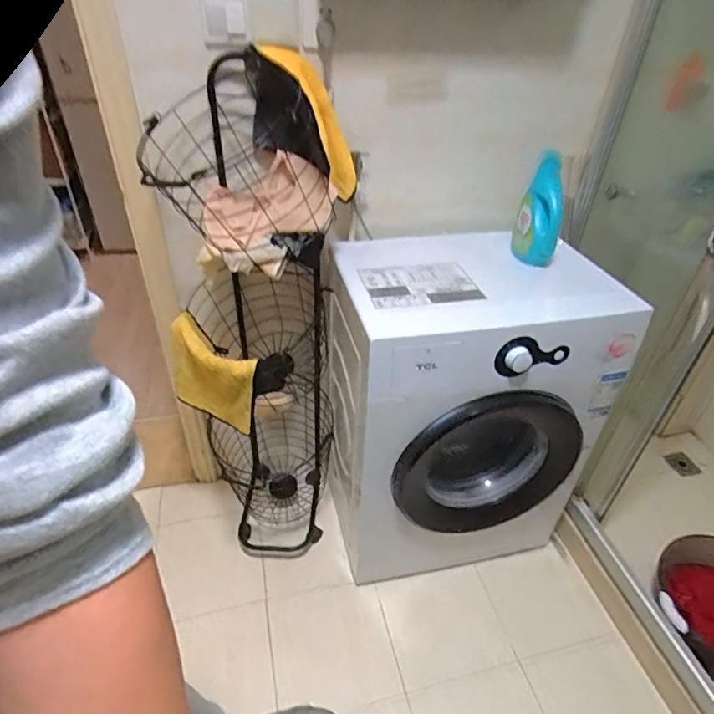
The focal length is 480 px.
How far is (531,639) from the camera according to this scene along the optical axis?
128.5 cm

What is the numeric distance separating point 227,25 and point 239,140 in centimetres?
21.5

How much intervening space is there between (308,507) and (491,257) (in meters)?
0.94

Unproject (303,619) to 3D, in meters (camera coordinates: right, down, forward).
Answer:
(-0.144, 0.711, 1.311)

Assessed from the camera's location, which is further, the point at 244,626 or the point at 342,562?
the point at 342,562

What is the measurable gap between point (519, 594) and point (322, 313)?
3.194ft

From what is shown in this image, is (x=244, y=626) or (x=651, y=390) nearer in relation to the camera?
(x=244, y=626)

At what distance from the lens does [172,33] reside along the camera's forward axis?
97.2 centimetres

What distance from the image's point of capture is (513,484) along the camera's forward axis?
3.996ft

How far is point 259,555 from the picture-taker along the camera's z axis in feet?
4.71

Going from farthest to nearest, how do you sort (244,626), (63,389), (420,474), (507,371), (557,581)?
(557,581) > (244,626) > (420,474) > (507,371) > (63,389)

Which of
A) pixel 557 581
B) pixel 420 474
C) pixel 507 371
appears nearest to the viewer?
pixel 507 371

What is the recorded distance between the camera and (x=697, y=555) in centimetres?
133.8

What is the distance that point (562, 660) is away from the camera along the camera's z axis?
1245mm

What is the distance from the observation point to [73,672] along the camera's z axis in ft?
0.75

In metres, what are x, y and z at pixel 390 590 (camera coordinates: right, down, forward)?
(0.093, 0.661, 1.365)

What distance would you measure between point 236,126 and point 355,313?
1.605ft

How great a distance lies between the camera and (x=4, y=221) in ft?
0.65

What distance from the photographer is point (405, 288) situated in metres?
1.03

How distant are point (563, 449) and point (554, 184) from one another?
619 mm

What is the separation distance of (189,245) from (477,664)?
4.225 feet

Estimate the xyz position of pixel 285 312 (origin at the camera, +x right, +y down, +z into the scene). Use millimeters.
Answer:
(-196, -123, 1324)

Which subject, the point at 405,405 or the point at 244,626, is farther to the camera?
the point at 244,626
